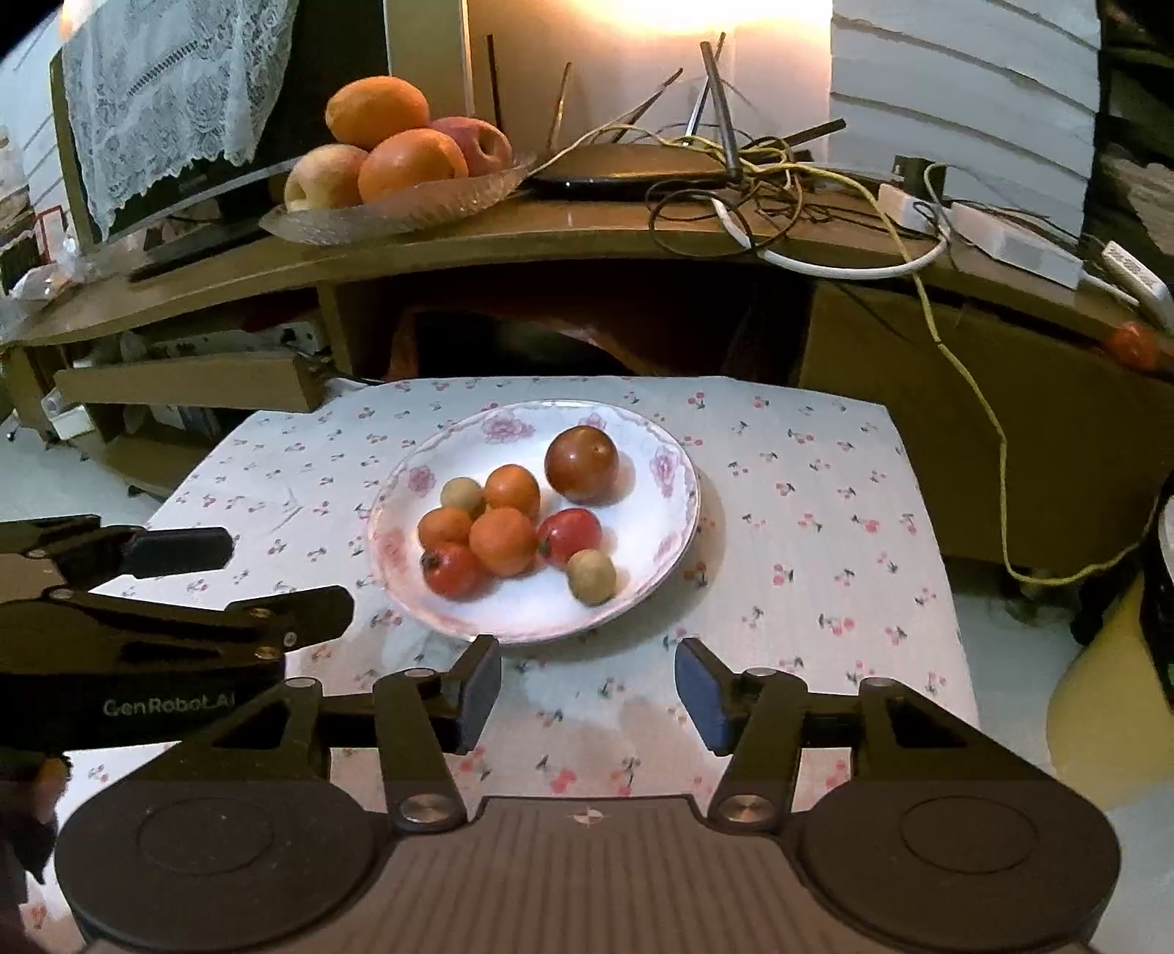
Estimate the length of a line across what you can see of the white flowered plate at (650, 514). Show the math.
Actual size ≈ 17.2 cm
Edges: (371, 547), (697, 495)
Size in the image = √((697 - 371)² + (547 - 495)²) = 330 px
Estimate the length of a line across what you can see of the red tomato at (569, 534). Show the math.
Actual size ≈ 3.3 cm
Edges: (539, 552), (597, 518)
Size in the image = √((597 - 539)² + (552 - 518)²) = 67 px
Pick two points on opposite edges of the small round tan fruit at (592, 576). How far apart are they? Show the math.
Actual size ≈ 2.2 cm
Edges: (568, 584), (614, 569)
Size in the image = √((614 - 568)² + (584 - 569)²) = 48 px
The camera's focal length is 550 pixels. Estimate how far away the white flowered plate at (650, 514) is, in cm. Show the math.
Distance = focal length · actual size / size in the image = 550 · 17.2 / 330 = 28.7 cm
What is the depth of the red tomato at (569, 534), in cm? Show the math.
Distance = focal length · actual size / size in the image = 550 · 3.3 / 67 = 27.1 cm
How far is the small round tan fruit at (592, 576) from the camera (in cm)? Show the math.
Distance = focal length · actual size / size in the image = 550 · 2.2 / 48 = 25.2 cm
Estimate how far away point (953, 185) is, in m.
0.35
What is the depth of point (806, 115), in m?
0.49
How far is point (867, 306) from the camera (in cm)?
32.8
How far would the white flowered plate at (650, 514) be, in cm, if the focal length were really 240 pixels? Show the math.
Distance = focal length · actual size / size in the image = 240 · 17.2 / 330 = 12.5 cm
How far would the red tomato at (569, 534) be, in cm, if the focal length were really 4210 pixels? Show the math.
Distance = focal length · actual size / size in the image = 4210 · 3.3 / 67 = 207.4 cm
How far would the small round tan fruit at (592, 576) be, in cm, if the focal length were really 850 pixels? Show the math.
Distance = focal length · actual size / size in the image = 850 · 2.2 / 48 = 39.0 cm
